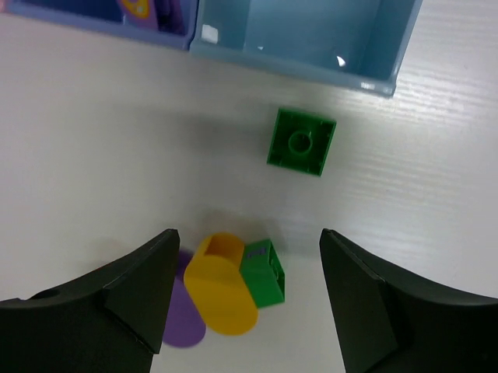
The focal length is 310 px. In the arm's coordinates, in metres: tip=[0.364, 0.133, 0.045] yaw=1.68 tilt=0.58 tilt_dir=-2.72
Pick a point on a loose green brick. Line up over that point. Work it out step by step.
Loose green brick: pixel (301, 141)
Where the gripper would land: (267, 196)
Error right in the picture ≈ 0.021 m
Error up in the picture ≈ 0.040 m
Picture right, in the arm's axes = (cos(yaw), sin(yaw)) = (cos(1.68), sin(1.68)) = (-0.109, 0.994)
Picture up, in the arm's axes = (-sin(yaw), cos(yaw)) = (-0.994, -0.109)
Move = error right × picture right + error up × picture up = 0.021 × (-0.109, 0.994) + 0.040 × (-0.994, -0.109) = (-0.042, 0.017) m
Target = tip + move = (0.364, 0.133) + (-0.042, 0.017) = (0.322, 0.150) m
Length of the move = √((-0.042)² + 0.017²) = 0.045 m
Lined up before moving (within 0.02 m)? 0.045 ≥ 0.02, so no
